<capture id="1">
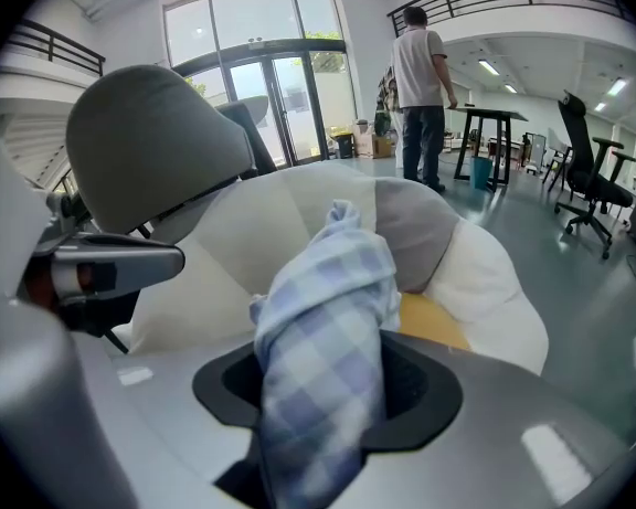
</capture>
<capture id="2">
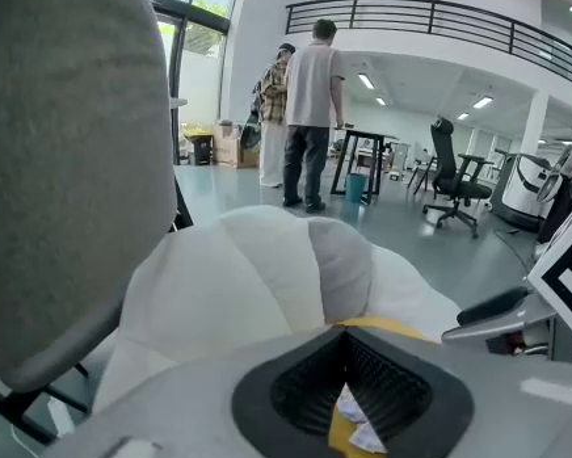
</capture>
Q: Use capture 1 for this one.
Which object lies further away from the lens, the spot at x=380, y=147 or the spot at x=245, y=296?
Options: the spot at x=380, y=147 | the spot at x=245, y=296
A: the spot at x=380, y=147
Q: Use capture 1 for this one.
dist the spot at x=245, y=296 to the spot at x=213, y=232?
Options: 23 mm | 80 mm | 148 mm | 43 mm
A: 148 mm
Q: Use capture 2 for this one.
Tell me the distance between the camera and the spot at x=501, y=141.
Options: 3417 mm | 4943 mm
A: 3417 mm
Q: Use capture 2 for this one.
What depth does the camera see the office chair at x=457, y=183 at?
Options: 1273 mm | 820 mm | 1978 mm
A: 1273 mm
